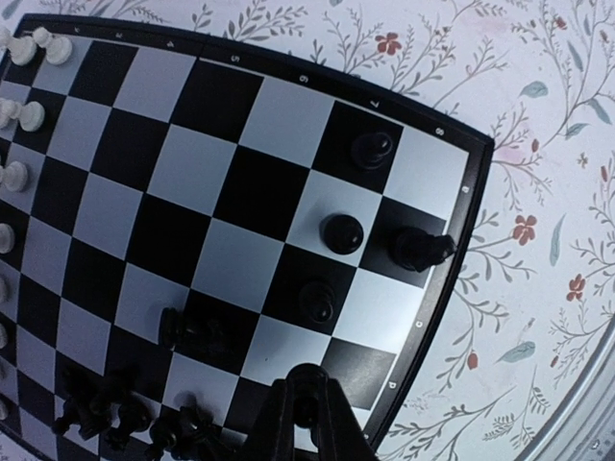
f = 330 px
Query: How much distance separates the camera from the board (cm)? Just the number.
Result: 12.9
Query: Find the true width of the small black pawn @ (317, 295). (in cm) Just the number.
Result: 1.4
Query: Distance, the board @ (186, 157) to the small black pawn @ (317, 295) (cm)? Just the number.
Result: 7.8
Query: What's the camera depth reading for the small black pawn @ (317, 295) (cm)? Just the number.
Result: 12.9
